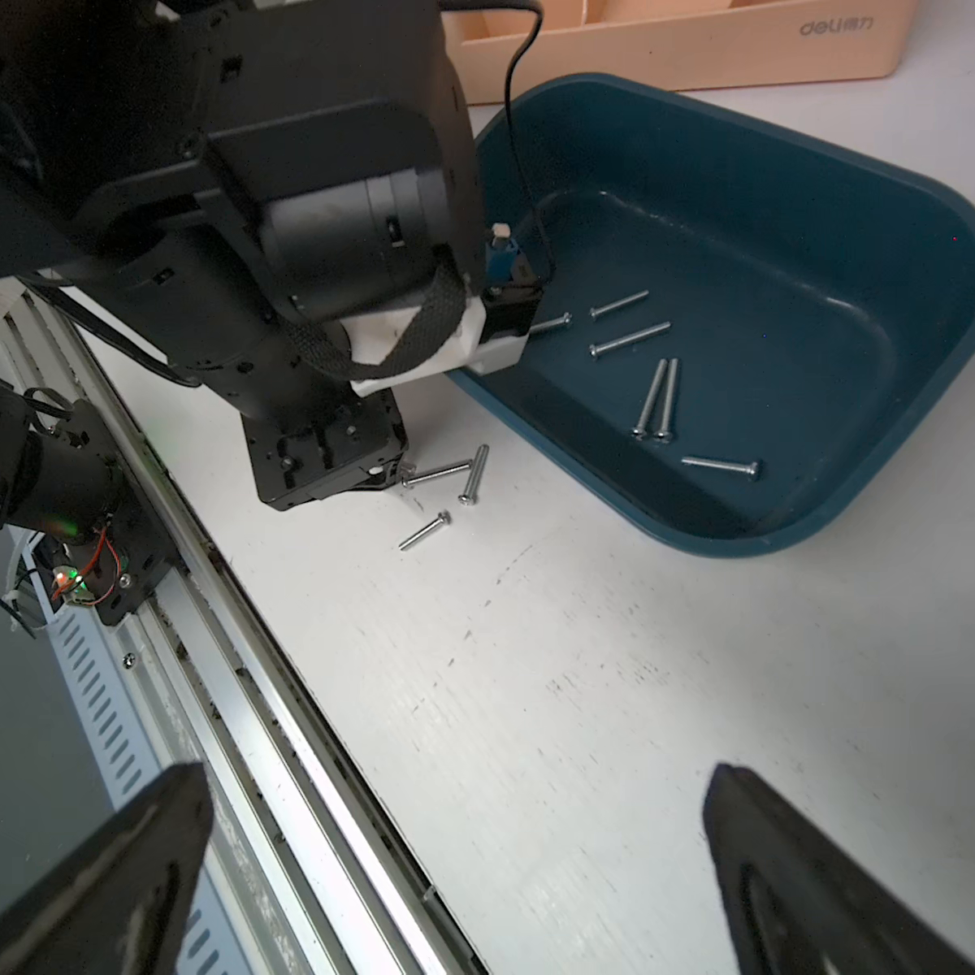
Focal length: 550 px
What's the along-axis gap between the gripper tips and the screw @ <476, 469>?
Close to 22.5 centimetres.
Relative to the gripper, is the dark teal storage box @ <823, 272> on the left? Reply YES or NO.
NO
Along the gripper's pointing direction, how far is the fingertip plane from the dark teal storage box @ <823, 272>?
About 22.1 centimetres along the axis.
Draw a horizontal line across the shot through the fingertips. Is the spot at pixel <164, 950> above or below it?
The spot at pixel <164, 950> appears below the fingertips in the shot.
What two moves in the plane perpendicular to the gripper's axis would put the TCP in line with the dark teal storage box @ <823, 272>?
Move 18.4 centimetres right and 5.5 centimetres up.
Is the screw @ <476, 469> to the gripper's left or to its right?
From what I can see, right.
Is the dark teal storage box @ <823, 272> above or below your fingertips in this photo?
In the photo, the dark teal storage box @ <823, 272> is above the fingertips.
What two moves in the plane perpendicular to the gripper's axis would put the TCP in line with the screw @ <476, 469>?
You'd move 1.7 centimetres right and 4.6 centimetres down.
